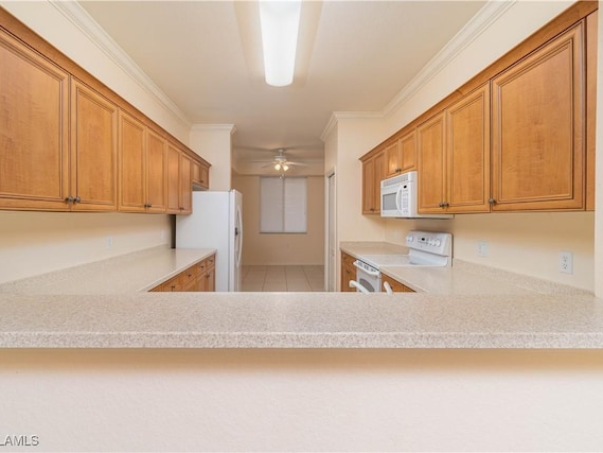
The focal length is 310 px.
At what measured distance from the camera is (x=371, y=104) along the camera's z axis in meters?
3.87

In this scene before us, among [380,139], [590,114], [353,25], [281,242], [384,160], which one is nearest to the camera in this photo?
[590,114]

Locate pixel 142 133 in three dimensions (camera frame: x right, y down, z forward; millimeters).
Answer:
(-1309, -770, 2546)

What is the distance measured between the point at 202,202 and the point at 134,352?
3.26 meters

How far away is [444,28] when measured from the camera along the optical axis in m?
2.31

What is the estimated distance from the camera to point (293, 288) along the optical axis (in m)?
5.53

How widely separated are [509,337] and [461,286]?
1220 mm

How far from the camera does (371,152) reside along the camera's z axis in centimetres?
375

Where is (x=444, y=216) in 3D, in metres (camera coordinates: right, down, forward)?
(1.25, -0.08, 2.67)

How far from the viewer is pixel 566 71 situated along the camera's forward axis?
1.21 m

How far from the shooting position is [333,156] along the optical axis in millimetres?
4671

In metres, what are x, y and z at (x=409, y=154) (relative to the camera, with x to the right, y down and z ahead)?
(0.98, -0.65, 2.76)

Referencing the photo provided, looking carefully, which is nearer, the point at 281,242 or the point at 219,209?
the point at 219,209

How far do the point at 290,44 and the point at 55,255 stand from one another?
84.2 inches

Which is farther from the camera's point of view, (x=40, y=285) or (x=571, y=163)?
(x=40, y=285)

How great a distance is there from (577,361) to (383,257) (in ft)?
7.40

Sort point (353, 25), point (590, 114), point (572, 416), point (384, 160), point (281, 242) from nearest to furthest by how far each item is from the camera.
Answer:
point (572, 416) < point (590, 114) < point (353, 25) < point (384, 160) < point (281, 242)

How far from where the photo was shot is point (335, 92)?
349 centimetres

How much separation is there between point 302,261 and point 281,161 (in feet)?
9.67

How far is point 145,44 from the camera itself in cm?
253

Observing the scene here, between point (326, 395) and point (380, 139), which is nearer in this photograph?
point (326, 395)

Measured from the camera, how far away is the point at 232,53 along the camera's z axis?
2.66 meters

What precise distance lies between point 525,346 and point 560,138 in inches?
38.5
